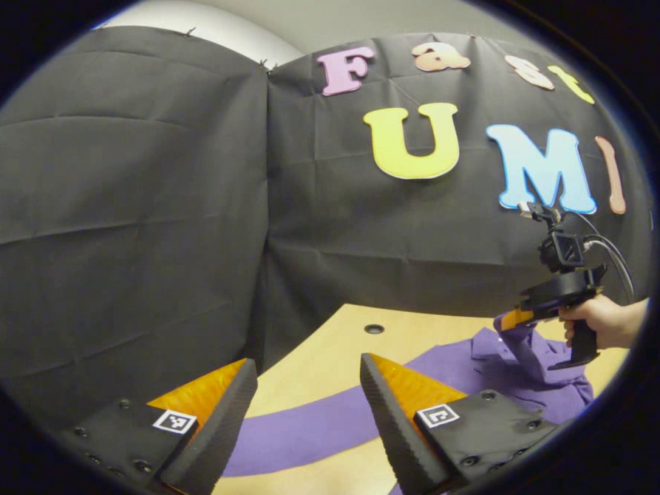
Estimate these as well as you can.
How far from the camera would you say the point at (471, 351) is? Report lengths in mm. 441
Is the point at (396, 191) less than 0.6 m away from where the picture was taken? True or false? False
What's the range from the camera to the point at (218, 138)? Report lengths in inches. 33.3
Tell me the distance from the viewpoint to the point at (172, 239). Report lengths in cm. 69.9
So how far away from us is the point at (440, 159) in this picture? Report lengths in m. 0.729
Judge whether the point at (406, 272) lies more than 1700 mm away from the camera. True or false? False
